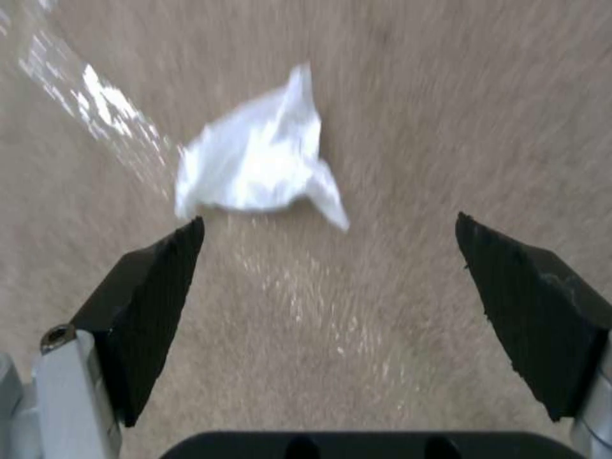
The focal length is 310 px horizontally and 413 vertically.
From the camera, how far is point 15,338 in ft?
1.023

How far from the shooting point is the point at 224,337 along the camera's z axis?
27.2cm

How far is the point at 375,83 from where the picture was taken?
0.260m

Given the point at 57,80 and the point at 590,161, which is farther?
the point at 57,80

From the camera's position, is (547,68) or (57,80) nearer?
(547,68)

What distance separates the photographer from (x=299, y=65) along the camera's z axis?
0.897ft

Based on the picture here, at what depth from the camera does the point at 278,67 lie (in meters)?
0.277

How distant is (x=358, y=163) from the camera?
0.850ft

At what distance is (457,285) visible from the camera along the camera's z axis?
0.240m

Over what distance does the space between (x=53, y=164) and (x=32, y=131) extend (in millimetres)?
39

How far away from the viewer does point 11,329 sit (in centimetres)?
31.3

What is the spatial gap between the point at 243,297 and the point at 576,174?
0.887ft

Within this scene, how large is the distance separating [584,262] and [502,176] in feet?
0.237

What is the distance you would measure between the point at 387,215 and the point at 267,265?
10.6 centimetres

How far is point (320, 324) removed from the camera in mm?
257

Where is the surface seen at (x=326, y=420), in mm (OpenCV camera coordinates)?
(16, 117, 252)

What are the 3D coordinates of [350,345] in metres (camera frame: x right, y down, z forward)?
(0.036, 0.071, 0.252)

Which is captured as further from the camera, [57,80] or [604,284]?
[57,80]

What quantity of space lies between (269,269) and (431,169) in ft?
0.482

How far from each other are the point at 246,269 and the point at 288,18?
17.3 cm

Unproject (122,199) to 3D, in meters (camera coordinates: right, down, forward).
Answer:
(-0.177, -0.021, 0.298)
